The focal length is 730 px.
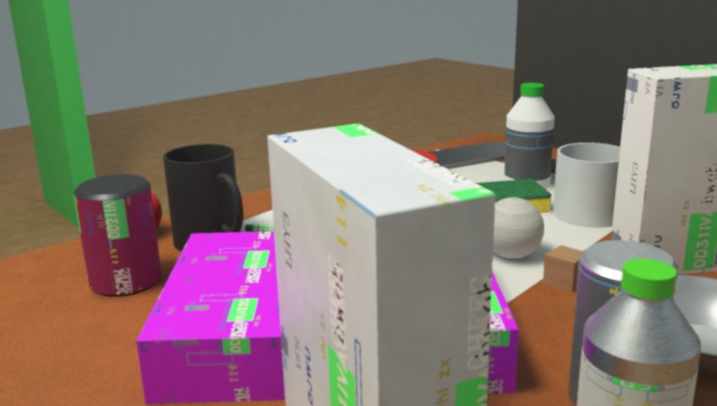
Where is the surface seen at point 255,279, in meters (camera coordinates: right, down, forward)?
(-0.090, 0.067, 0.643)

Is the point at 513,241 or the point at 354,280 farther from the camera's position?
the point at 513,241

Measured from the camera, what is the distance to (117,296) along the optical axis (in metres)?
0.743

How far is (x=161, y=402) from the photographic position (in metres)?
0.569

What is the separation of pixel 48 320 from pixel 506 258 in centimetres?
47.6

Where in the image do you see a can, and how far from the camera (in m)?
(118, 234), 0.719 m

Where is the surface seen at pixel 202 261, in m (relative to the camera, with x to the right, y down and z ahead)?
(-0.145, 0.055, 0.681)

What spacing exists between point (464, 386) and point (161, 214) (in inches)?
23.21

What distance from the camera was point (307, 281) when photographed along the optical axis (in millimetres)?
437

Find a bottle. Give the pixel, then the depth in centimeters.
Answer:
(529, 137), 99.1 centimeters

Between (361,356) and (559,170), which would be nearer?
(361,356)

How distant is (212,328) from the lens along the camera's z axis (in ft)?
1.849

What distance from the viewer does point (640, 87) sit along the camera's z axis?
0.714 m

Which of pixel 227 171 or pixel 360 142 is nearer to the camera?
pixel 360 142

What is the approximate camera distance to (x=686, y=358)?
42.8cm

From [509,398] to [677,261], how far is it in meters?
0.298

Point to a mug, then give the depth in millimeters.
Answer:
(202, 191), 815 millimeters

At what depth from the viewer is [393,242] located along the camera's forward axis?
33.6 cm

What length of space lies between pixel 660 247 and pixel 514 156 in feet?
0.987

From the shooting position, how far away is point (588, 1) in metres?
1.205

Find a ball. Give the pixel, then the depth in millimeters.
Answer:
(517,227), 771 millimeters
